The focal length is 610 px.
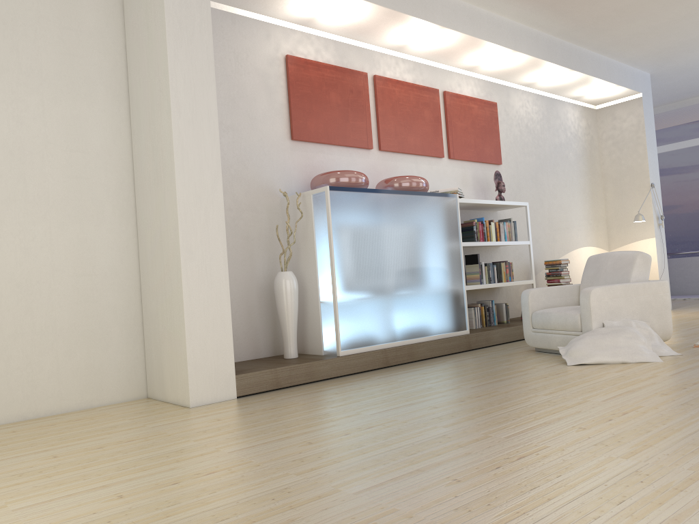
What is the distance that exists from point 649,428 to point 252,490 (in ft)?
5.77

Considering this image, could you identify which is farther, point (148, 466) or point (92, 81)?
point (92, 81)

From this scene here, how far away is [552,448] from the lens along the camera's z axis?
2512 mm

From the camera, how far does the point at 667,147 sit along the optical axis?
36.5ft

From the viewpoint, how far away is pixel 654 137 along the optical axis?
9.09 metres

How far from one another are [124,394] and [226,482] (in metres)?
2.38

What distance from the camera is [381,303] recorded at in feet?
17.2

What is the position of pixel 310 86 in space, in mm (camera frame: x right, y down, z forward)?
(-372, -1668, 5743)

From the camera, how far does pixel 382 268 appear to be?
5.29 meters

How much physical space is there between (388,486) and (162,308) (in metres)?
2.62

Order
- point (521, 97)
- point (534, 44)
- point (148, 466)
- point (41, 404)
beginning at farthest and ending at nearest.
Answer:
point (521, 97) → point (534, 44) → point (41, 404) → point (148, 466)

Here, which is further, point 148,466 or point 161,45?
point 161,45

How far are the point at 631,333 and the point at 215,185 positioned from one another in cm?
332

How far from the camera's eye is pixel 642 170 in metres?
8.96

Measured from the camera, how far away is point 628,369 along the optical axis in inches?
167

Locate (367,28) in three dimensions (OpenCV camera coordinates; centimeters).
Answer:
(18, -230, 597)

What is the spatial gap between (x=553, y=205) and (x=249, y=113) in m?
4.90

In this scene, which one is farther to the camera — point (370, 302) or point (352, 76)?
point (352, 76)

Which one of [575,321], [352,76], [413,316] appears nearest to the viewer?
[575,321]

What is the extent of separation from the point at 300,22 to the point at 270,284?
2.49 metres

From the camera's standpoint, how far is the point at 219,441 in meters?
3.06

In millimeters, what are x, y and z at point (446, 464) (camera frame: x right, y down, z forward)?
(387, 804, 2406)

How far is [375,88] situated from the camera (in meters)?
6.32
